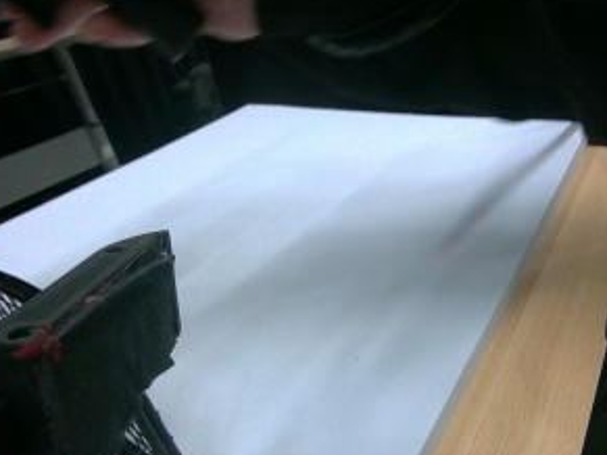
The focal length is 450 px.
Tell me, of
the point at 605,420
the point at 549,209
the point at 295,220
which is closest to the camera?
the point at 605,420

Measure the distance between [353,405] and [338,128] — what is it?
425mm

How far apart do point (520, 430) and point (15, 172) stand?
1.816 meters

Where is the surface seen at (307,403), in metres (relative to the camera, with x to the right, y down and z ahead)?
(0.003, 0.092, 0.235)

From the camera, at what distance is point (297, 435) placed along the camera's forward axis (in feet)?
0.724

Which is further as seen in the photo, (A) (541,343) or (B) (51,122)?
(B) (51,122)

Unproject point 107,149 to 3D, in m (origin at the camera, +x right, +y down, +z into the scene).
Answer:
(-0.711, -0.285, 1.743)

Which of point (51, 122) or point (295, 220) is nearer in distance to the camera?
point (295, 220)

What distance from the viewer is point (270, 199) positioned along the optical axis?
452 mm

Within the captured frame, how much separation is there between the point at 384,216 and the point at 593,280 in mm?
165

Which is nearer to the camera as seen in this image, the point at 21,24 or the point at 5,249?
the point at 21,24

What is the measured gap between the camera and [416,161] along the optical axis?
461mm

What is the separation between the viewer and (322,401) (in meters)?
0.234

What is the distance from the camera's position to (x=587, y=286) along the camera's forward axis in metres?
0.286

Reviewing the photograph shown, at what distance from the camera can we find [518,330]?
0.879 feet

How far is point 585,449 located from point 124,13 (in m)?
0.291

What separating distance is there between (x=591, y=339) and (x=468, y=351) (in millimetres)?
80

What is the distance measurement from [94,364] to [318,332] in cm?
21.7

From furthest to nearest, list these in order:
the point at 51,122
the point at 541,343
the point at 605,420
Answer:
the point at 51,122
the point at 541,343
the point at 605,420

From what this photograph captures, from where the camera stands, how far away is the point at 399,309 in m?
0.281

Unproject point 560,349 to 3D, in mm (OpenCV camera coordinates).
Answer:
(151, 72, 249)

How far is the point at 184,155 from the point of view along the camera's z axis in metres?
0.612

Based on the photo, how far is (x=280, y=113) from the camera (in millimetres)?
699
